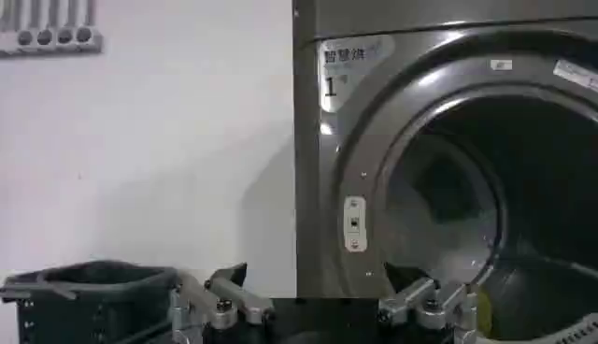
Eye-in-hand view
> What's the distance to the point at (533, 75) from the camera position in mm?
142 mm.
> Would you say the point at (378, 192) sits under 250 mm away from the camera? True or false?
True.
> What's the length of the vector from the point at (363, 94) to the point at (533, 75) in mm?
79 mm.
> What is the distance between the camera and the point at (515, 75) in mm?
143 mm.
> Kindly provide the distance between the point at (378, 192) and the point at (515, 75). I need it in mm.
84 mm.
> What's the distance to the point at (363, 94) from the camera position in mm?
145 mm.
